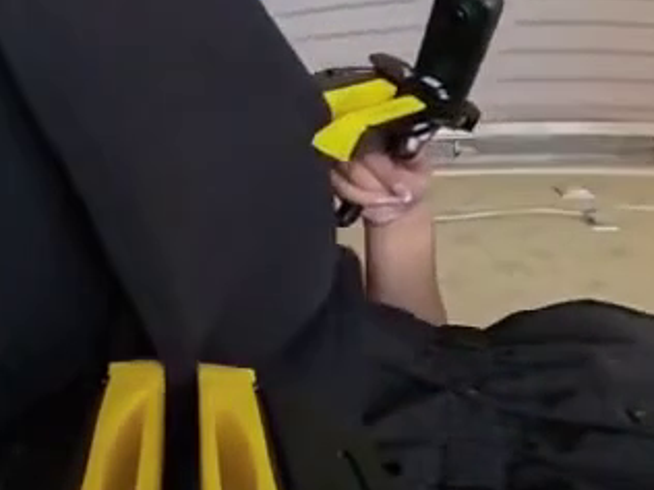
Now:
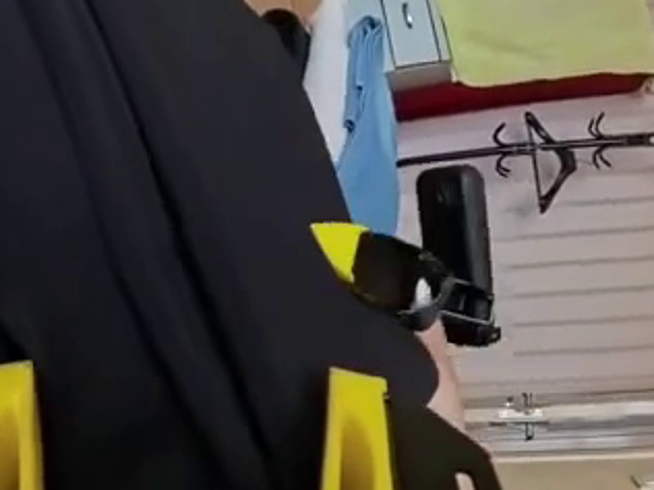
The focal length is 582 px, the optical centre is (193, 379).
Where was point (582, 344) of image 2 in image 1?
[506, 72]
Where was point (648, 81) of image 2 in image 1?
out of view
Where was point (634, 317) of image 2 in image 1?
[557, 48]
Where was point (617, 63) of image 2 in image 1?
out of view
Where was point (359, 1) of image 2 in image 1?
out of view
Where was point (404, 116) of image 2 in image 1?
out of view
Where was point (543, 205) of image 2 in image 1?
out of view
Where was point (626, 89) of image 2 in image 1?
out of view
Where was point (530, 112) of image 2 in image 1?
out of view
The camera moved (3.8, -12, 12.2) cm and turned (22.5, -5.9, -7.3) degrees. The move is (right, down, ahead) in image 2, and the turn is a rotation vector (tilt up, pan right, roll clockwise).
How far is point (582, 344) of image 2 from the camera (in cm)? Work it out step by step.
Match in image 1: (506, 72)
Lens distortion: too large to triangulate
Depth by eye ≈ 231.7 cm
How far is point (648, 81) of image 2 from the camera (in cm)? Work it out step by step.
Match in image 1: out of view, so can't triangulate
Depth by eye ≈ 182.9 cm
